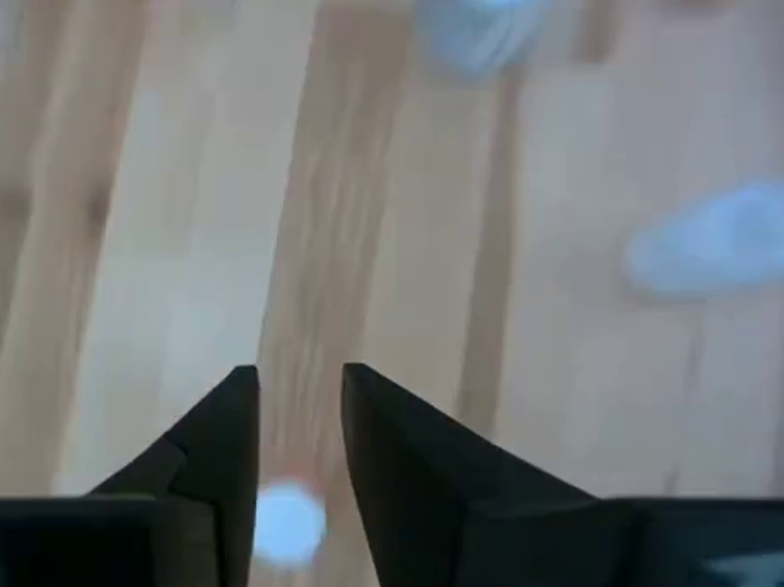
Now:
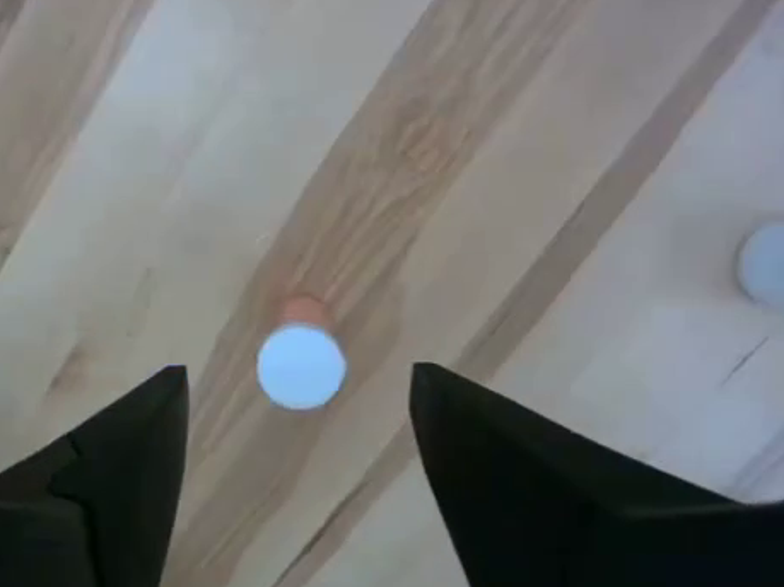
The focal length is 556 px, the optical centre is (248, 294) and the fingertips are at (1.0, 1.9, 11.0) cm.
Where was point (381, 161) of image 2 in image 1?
[301, 333]
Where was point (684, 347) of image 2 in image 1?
[636, 357]
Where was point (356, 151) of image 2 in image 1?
[280, 334]
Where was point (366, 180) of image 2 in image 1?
[296, 353]
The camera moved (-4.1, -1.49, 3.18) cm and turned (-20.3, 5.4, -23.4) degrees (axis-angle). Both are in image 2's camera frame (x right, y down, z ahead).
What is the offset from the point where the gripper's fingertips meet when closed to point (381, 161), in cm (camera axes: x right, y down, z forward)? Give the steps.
Match in image 1: (301, 333)
Lens distortion: small
Without the rotation = (301, 333) rotated by (20.3, -5.4, 23.4) degrees = (271, 145)
Disparity in x = 271 - 381 = -110 px
Pixels from centre = 271 - 248 = 23 px
Depth = (focal length * move right - pixels from centre * move ahead) / disparity = (556 * (-4.1) - 23 * 3.18) / (-110) = (-2279.6 - 73.14) / (-110) = -2352.74 / (-110) = 21.4 cm
Right of the camera = (x - centre x) * depth / focal length = (381 - 248) * 21.4 / 556 = 5.1 cm
Down from the camera = (y - centre y) * depth / focal length = (161 - 294) * 21.4 / 556 = -5.1 cm
From the fingertips = (right, down, depth) - fingertips = (5.1, -5.1, 21.4) - (1.0, 1.9, 11.0) = (4.1, -7.0, 10.4) cm
Between the fingers? no
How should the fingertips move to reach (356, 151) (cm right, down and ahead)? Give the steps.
Match in image 1: (280, 334)
Lens distortion: small
Without the rotation = (280, 334) rotated by (20.3, -5.4, 23.4) degrees = (251, 137)
Disparity in x = 251 - 356 = -105 px
Pixels from centre = 251 - 248 = 3 px
Depth = (focal length * move right - pixels from centre * move ahead) / disparity = (556 * (-4.1) - 3 * 3.18) / (-105) = (-2279.6 - 9.54) / (-105) = -2289.14 / (-105) = 21.8 cm
Right of the camera = (x - centre x) * depth / focal length = (356 - 248) * 21.8 / 556 = 4.2 cm
Down from the camera = (y - centre y) * depth / focal length = (151 - 294) * 21.8 / 556 = -5.6 cm
From the fingertips = (right, down, depth) - fingertips = (4.2, -5.6, 21.8) - (1.0, 1.9, 11.0) = (3.2, -7.5, 10.8) cm
Between the fingers? no
